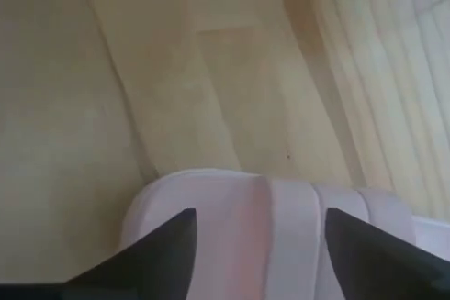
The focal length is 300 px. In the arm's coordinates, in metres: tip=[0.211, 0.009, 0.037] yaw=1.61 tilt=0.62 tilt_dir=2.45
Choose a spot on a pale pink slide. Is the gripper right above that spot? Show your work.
Pale pink slide: pixel (271, 270)
Where the gripper would land: (251, 215)
Error right in the picture: about 0.003 m
Error up in the picture: about -0.019 m
Picture right, in the arm's axes = (cos(yaw), sin(yaw)) = (cos(1.61), sin(1.61)) = (-0.039, 0.999)
Picture up, in the arm's axes = (-sin(yaw), cos(yaw)) = (-0.999, -0.039)
Move = error right * picture right + error up * picture up = 0.003 * (-0.039, 0.999) + (-0.019) * (-0.999, -0.039) = (0.019, 0.004) m
Target = tip + move = (0.211, 0.009) + (0.019, 0.004) = (0.230, 0.013) m
Length of the move = sqrt(0.019^2 + 0.004^2) = 0.019 m
Lined up (within 0.02 m)? 0.019 < 0.02, so yes
